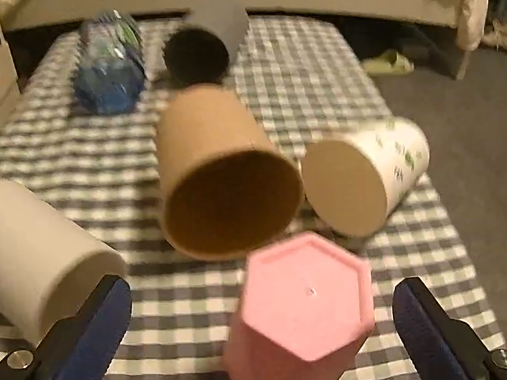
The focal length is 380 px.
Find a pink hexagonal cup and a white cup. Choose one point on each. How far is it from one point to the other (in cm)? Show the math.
Pink hexagonal cup: at (301, 324), depth ~ 12.3 cm
White cup: at (356, 175), depth ~ 23.1 cm
Offset in the image plane ~ 6.8 cm
Depth offset = 23.1 - 12.3 = 10.8 cm
Distance = sqrt(offset in the image plane**2 + depth offset**2) = sqrt(6.8**2 + 10.8**2) = 12.8 cm
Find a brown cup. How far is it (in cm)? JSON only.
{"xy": [232, 192], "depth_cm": 27.4}
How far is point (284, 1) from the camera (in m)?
1.175
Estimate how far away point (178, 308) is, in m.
0.217
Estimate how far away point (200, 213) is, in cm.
25.9
